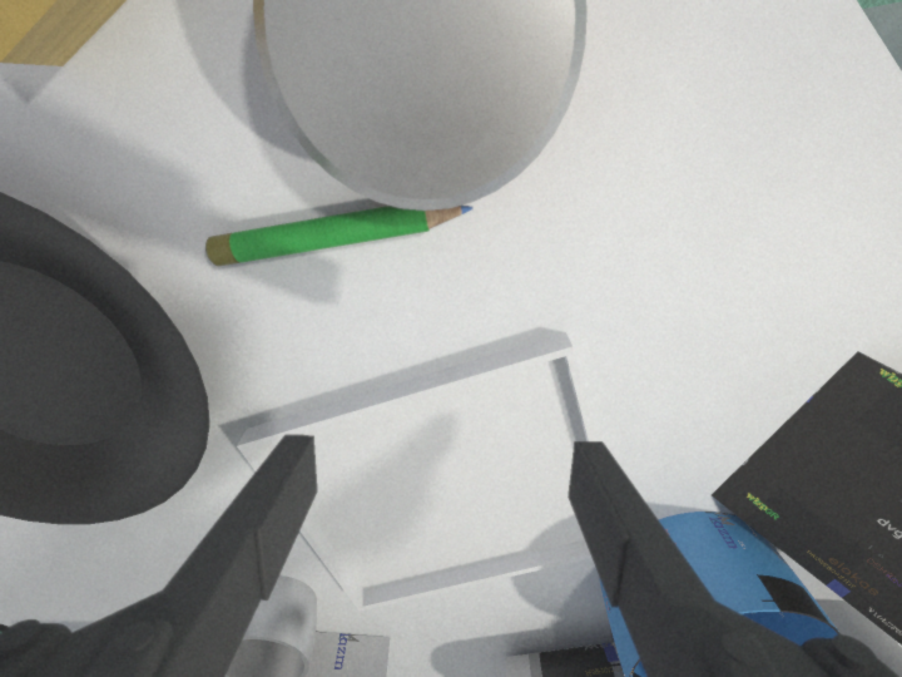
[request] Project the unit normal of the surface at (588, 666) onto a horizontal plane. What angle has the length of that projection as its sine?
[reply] Roughly 77 degrees
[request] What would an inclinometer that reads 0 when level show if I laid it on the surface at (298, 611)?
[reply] Roughly 84 degrees
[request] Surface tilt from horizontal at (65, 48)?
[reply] Roughly 90 degrees
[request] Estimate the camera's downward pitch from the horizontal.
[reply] Roughly 62 degrees
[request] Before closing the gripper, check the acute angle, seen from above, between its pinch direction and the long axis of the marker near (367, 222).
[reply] Roughly 11 degrees
